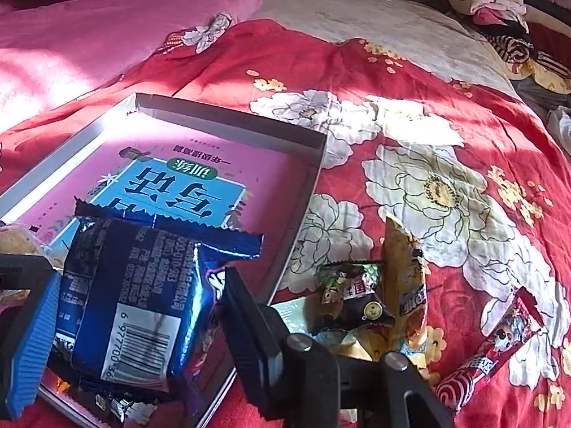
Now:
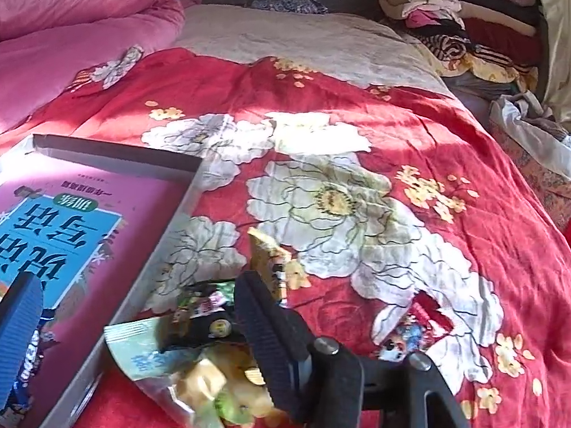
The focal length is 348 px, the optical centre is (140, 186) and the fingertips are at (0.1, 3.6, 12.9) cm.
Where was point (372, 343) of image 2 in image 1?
[481, 333]
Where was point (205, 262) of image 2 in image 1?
[336, 242]
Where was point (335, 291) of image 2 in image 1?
[451, 280]
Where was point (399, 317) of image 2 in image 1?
[504, 310]
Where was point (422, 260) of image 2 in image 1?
[516, 258]
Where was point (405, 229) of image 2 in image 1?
[502, 227]
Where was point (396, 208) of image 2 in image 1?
[493, 205]
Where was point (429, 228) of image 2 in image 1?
[519, 230]
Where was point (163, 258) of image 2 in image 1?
[296, 235]
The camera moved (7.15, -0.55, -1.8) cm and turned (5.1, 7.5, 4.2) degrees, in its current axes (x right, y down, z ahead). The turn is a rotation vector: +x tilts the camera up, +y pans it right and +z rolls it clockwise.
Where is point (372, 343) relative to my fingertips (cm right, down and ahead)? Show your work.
Same point in image 1: (481, 333)
Lens distortion: too large to triangulate
Depth by eye ≈ 17.1 cm
Right of the camera ≈ 15.1 cm
Down from the camera ≈ 10.2 cm
Offset = (right, down, depth) - fingertips = (15.1, 10.2, 17.1) - (0.1, 3.6, 12.9) = (15.0, 6.6, 4.2) cm
Between the fingers? no
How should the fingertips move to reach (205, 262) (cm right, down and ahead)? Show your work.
Same point in image 1: (336, 242)
Lens distortion: too large to triangulate
Depth by eye ≈ 26.5 cm
Right of the camera ≈ 5.1 cm
Down from the camera ≈ 6.0 cm
Offset = (right, down, depth) - fingertips = (5.1, 6.0, 26.5) - (0.1, 3.6, 12.9) = (5.0, 2.4, 13.6) cm
Between the fingers? no
